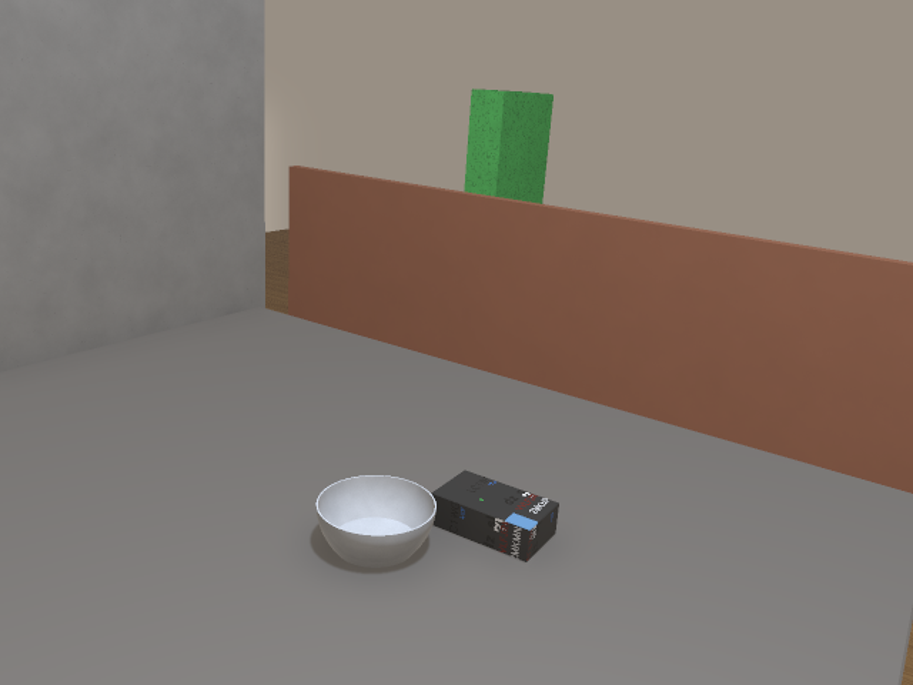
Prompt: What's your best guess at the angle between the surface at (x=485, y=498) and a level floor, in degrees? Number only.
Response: 0

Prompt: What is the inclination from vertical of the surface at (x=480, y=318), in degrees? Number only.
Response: 0

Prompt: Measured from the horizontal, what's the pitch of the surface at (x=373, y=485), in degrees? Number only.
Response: 80

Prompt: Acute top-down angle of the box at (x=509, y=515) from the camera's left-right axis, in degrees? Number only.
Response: 32

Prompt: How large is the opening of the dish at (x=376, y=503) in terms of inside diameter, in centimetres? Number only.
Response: 9

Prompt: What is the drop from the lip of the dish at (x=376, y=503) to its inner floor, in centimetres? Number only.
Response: 3

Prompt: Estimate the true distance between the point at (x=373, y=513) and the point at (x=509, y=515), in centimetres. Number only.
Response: 12

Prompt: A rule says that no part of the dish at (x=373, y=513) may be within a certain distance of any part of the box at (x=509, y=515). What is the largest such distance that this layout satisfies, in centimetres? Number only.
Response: 1

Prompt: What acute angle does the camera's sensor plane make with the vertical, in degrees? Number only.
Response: 18

